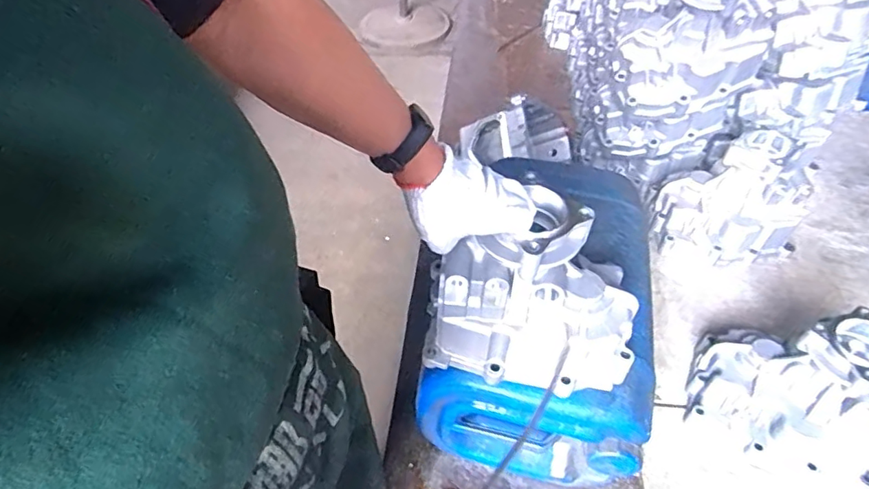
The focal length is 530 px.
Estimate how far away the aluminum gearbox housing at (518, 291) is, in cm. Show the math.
Edges: (432, 305), (639, 305)
True size ≈ 22.4 cm
Apparent size = 639 − 432 = 207 px
Depth = focal length × true size / apparent size = 530 × 22.4 / 207 = 57.4 cm
